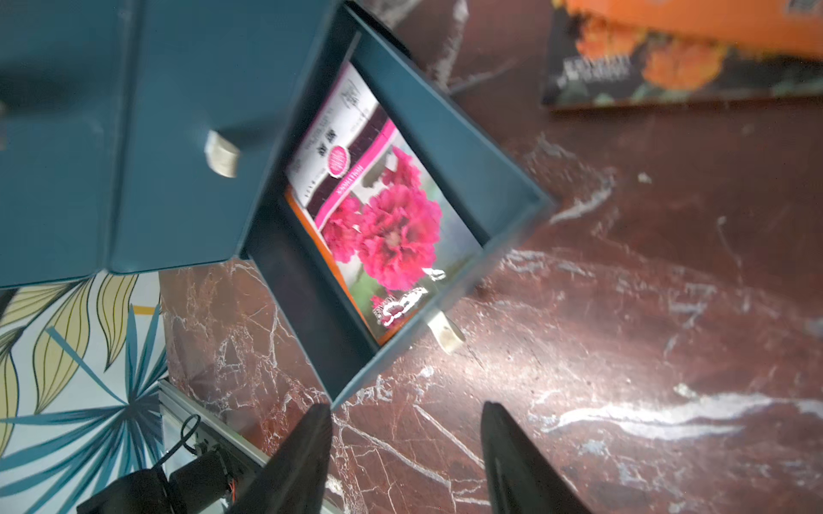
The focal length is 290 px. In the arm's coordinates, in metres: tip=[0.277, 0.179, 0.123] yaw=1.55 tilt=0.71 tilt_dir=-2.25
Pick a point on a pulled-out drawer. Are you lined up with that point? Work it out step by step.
Pulled-out drawer: pixel (449, 143)
Going straight down, the gripper lands at: (505, 326)
Offset right in the picture ~ -0.038 m
Offset up in the picture ~ 0.115 m
Picture right, in the arm's axes = (cos(yaw), sin(yaw)) = (cos(1.55), sin(1.55)) = (0.021, 1.000)
Picture up, in the arm's axes = (-sin(yaw), cos(yaw)) = (-1.000, 0.021)
Move = offset right * picture right + offset up * picture up = -0.038 * (0.021, 1.000) + 0.115 * (-1.000, 0.021) = (-0.116, -0.036) m
New position = tip + move = (0.277, 0.179) + (-0.116, -0.036) = (0.161, 0.143) m
Distance to move = sqrt((-0.116)**2 + (-0.036)**2) = 0.121 m
Lined up (within 0.02 m)? 0.121 >= 0.02, so no
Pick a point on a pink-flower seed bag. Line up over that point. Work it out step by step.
Pink-flower seed bag: pixel (387, 222)
Going straight down, the gripper lands at: (505, 326)
Offset right in the picture ~ -0.087 m
Offset up in the picture ~ 0.065 m
Picture right, in the arm's axes = (cos(yaw), sin(yaw)) = (cos(1.55), sin(1.55)) = (0.021, 1.000)
Picture up, in the arm's axes = (-sin(yaw), cos(yaw)) = (-1.000, 0.021)
Move = offset right * picture right + offset up * picture up = -0.087 * (0.021, 1.000) + 0.065 * (-1.000, 0.021) = (-0.067, -0.086) m
New position = tip + move = (0.277, 0.179) + (-0.067, -0.086) = (0.210, 0.093) m
Distance to move = sqrt((-0.067)**2 + (-0.086)**2) = 0.109 m
Already lined up (within 0.02 m)? 0.109 >= 0.02, so no
